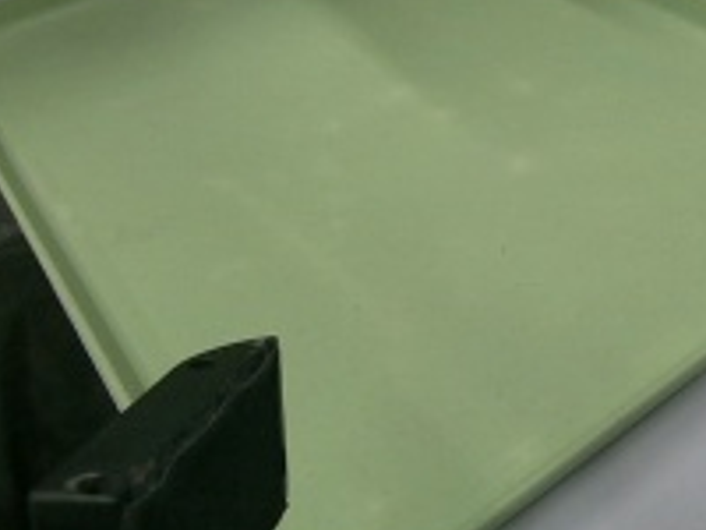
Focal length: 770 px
Could you estimate how far the spot at [573, 492] is from the camera? Somewhere near 0.177 metres.
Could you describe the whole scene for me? A pale green tray with raised edges fills most of the view, and it looks empty apart from faint marks. A dark gripper finger reaches in at the lower left. A light grey surface shows at the lower right corner, and a dark area lies beyond the tray's left edge.
Tell me how far into the scene the spot at [672, 280] sits, measured from the camera. It's about 0.214 metres away.
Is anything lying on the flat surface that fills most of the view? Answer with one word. No
Which is further off, the green tray seen at [460, 199] or the spot at [647, 337]? The green tray seen at [460, 199], it's more distant.
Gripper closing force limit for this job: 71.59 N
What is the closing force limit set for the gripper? 71.59 N
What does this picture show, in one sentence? It shows a close view of an empty pale green tray with a dark gripper finger at the lower left.
